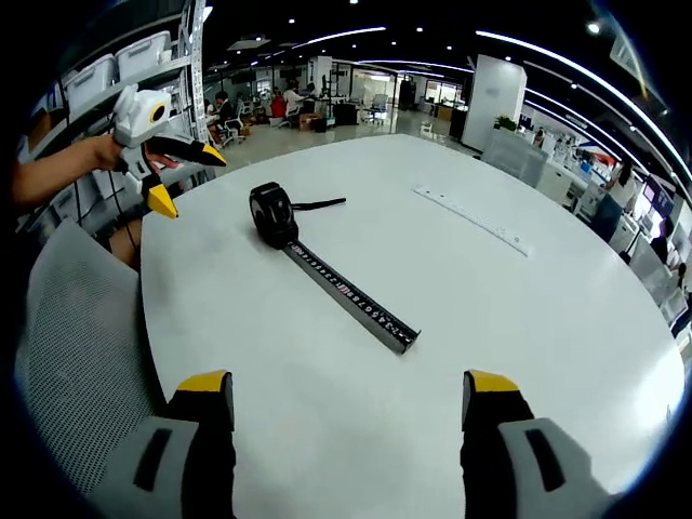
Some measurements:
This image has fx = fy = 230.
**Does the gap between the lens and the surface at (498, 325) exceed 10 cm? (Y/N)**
Y

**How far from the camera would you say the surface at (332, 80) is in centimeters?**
438.3 cm

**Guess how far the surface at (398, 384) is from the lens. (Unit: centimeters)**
19.8 cm

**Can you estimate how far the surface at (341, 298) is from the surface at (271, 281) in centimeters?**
9.6 cm

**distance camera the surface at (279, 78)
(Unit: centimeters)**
425.7 cm

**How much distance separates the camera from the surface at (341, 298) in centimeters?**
26.1 cm

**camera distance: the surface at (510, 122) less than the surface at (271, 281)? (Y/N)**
N

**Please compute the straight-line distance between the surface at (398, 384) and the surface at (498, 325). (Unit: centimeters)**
15.7 cm

